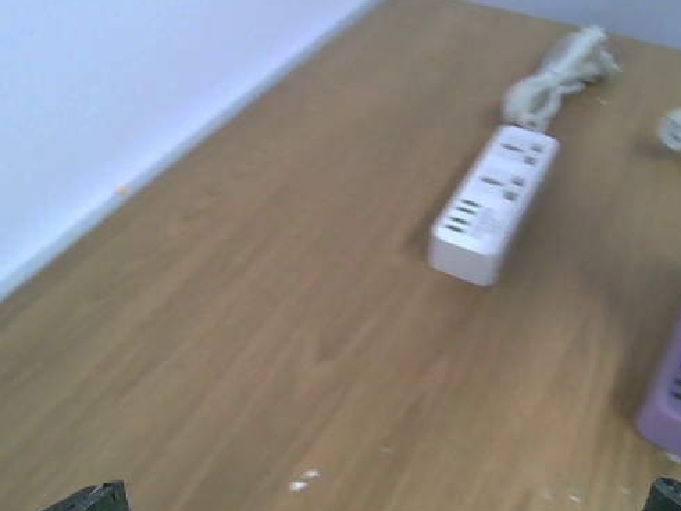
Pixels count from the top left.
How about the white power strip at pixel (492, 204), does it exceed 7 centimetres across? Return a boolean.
false

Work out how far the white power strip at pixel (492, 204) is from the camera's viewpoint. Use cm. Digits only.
40.2

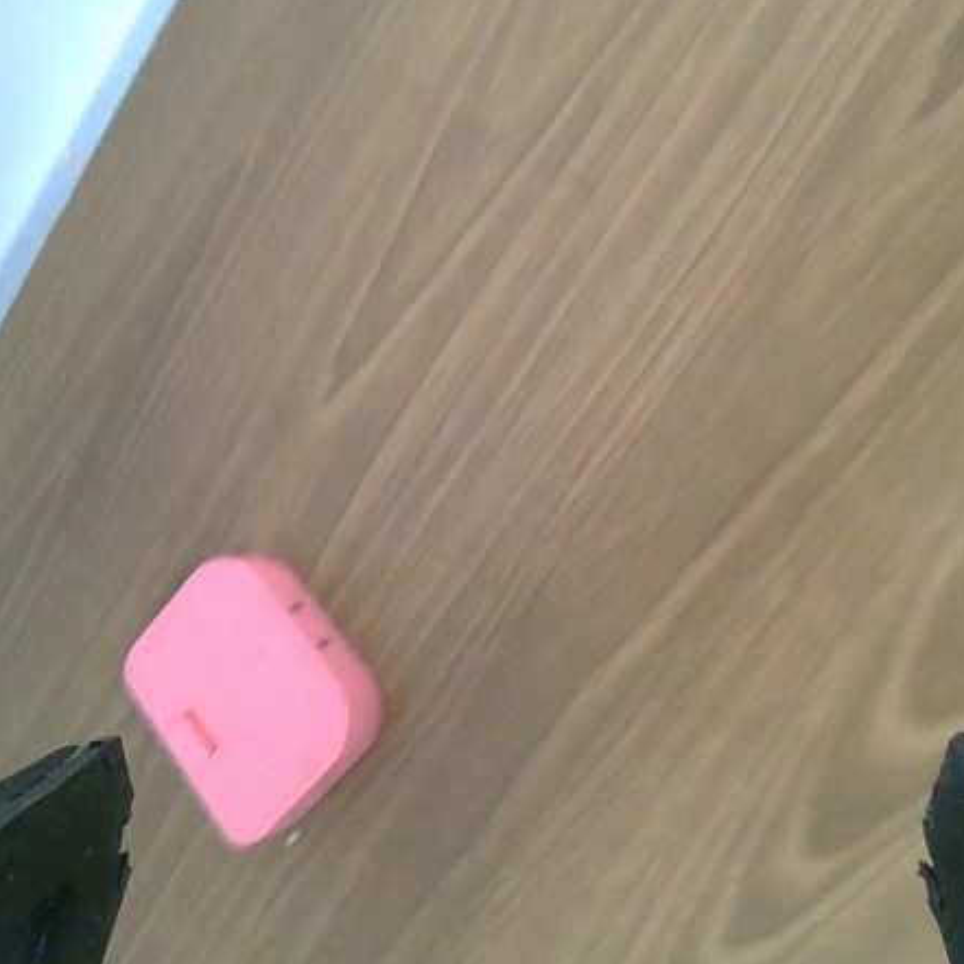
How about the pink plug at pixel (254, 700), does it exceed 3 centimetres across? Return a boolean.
true

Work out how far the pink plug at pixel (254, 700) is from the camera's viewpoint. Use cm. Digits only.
21.8

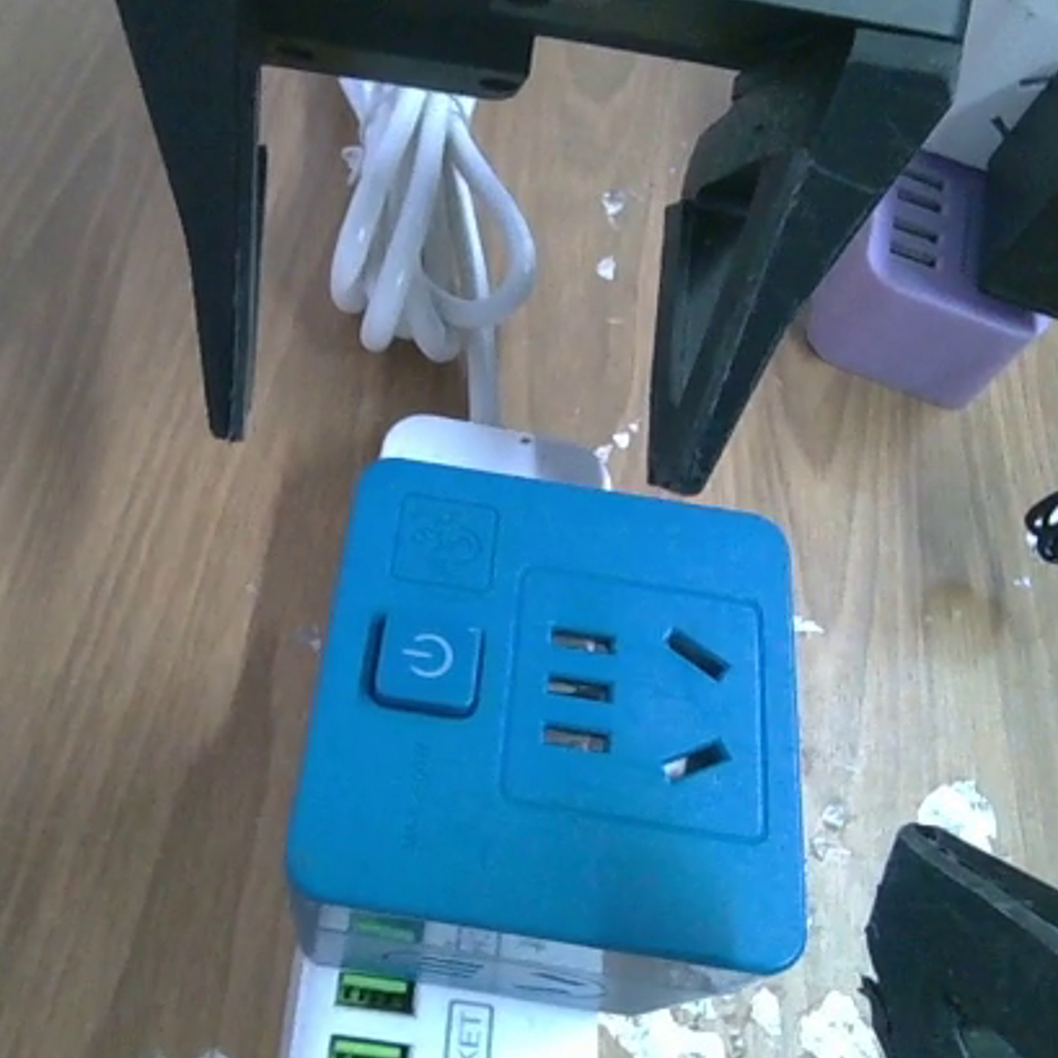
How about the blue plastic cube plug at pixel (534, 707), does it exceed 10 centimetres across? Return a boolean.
false

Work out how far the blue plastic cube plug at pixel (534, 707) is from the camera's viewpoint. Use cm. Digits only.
12.1

